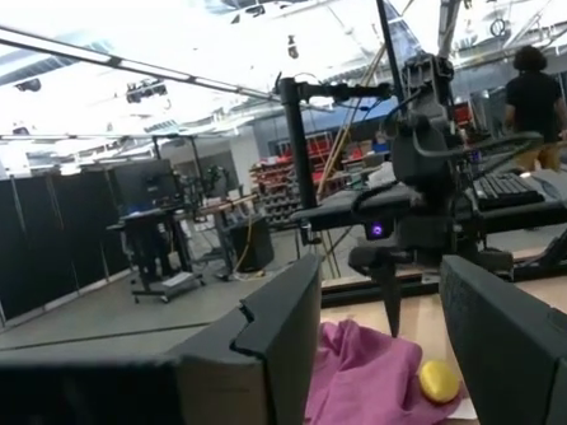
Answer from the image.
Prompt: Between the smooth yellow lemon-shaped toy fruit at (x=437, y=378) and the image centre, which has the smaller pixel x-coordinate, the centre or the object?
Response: the centre

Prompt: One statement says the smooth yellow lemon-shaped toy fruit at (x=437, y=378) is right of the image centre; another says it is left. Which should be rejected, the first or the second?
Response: the second

